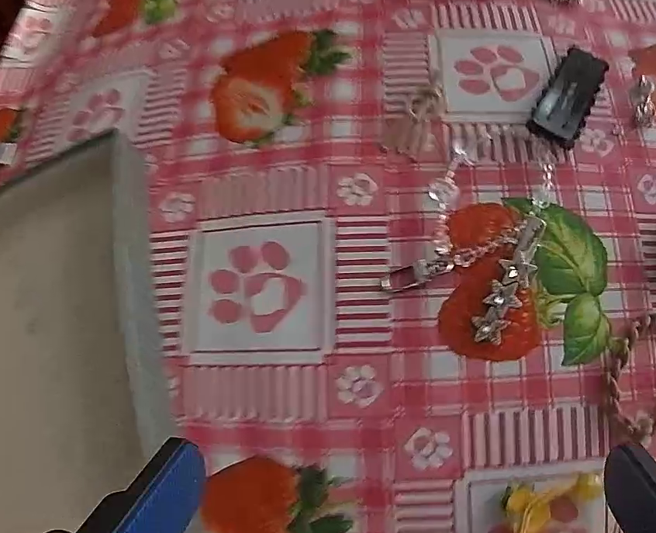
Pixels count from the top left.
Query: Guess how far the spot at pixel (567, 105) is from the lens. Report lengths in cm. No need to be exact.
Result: Approx. 22 cm.
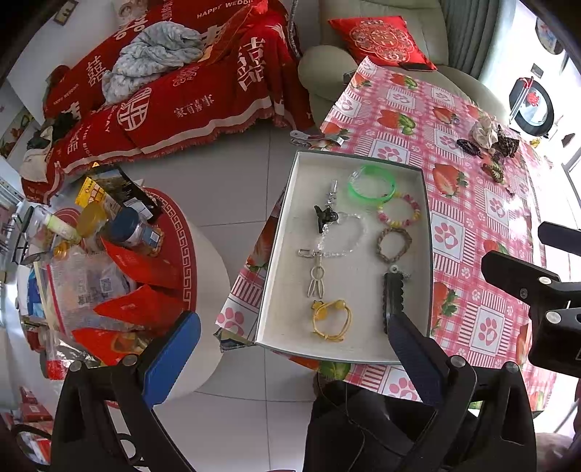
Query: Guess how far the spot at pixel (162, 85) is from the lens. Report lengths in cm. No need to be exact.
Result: Approx. 78 cm.
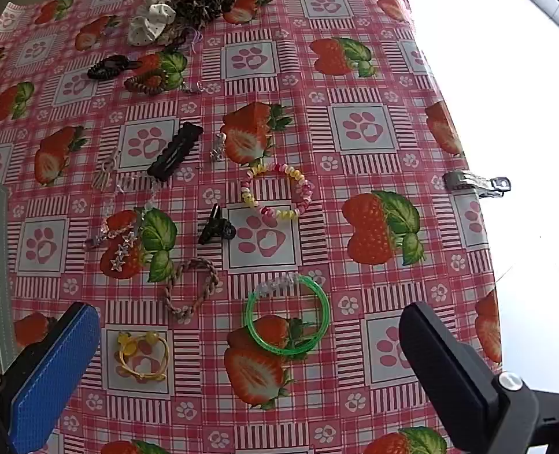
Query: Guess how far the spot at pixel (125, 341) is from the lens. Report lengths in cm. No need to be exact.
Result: Approx. 31 cm.
